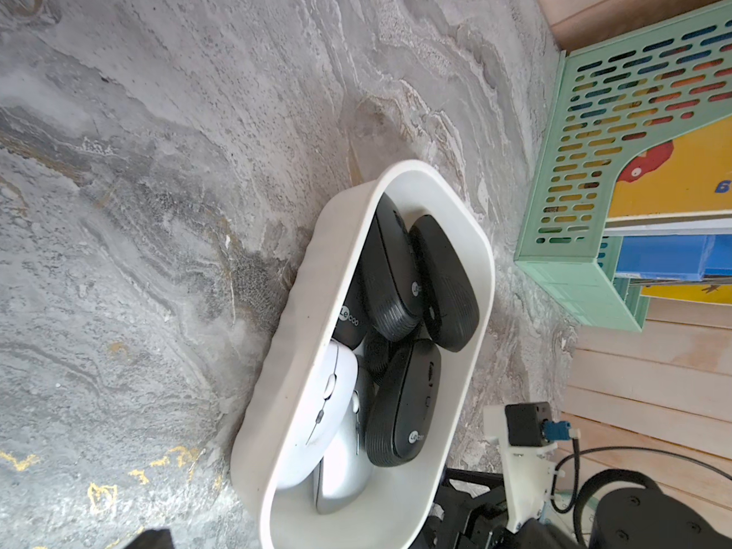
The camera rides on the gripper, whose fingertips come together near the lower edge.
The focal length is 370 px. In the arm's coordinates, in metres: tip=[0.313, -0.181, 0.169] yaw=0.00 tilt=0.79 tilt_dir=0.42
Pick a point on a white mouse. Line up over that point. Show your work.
White mouse: pixel (329, 391)
Where the gripper would land: (159, 388)
Offset right in the picture ≈ 0.081 m
Offset up in the picture ≈ -0.008 m
Picture right, in the arm's axes = (cos(yaw), sin(yaw)) = (cos(0.00), sin(0.00)) = (1.000, 0.000)
Picture up, in the arm's axes = (-sin(yaw), cos(yaw)) = (0.000, 1.000)
Move = offset right * picture right + offset up * picture up = 0.081 * (1.000, 0.000) + (-0.008) * (0.000, 1.000) = (0.081, -0.008) m
Goal = tip + move = (0.313, -0.181) + (0.081, -0.008) = (0.394, -0.189) m
Length of the move = sqrt(0.081^2 + (-0.008)^2) = 0.081 m
Lined up before moving (within 0.02 m)? 0.081 >= 0.02, so no
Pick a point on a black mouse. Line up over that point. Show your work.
Black mouse: pixel (403, 405)
Where the gripper would land: (159, 388)
Offset right in the picture ≈ 0.143 m
Offset up in the picture ≈ -0.030 m
Picture right, in the arm's axes = (cos(yaw), sin(yaw)) = (cos(0.00), sin(0.00)) = (1.000, 0.000)
Picture up, in the arm's axes = (-sin(yaw), cos(yaw)) = (0.000, 1.000)
Move = offset right * picture right + offset up * picture up = 0.143 * (1.000, 0.000) + (-0.030) * (0.000, 1.000) = (0.143, -0.030) m
Goal = tip + move = (0.313, -0.181) + (0.143, -0.030) = (0.456, -0.211) m
Length of the move = sqrt(0.143^2 + (-0.030)^2) = 0.146 m
Lined up before moving (within 0.02 m)? 0.146 >= 0.02, so no
